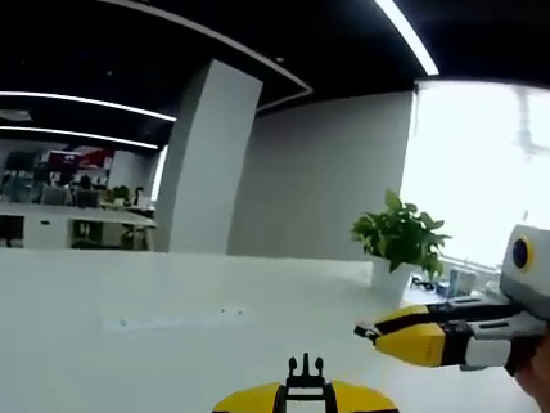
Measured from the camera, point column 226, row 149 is 288.1 cm away.
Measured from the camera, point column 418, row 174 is 234.1 cm away.
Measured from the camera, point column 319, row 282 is 93.0 cm away.
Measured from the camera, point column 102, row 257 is 66.4 cm away.
